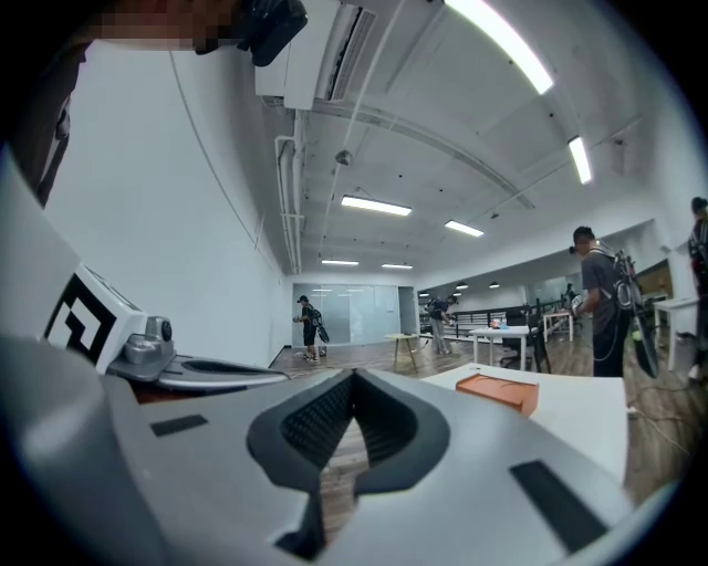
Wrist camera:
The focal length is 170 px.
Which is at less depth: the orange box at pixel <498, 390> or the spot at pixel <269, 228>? the orange box at pixel <498, 390>
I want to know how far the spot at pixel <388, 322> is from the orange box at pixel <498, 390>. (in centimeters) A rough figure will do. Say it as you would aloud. five hundred fifty-seven centimetres
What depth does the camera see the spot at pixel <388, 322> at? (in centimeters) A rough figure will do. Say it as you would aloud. five hundred eighty centimetres
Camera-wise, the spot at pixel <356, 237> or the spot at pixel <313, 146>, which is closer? the spot at pixel <313, 146>
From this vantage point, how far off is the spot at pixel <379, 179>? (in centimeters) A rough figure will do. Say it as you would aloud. two hundred eighty-two centimetres
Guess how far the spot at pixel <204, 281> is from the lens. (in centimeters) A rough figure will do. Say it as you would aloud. one hundred three centimetres
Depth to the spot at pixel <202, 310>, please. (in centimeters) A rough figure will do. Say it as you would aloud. one hundred one centimetres
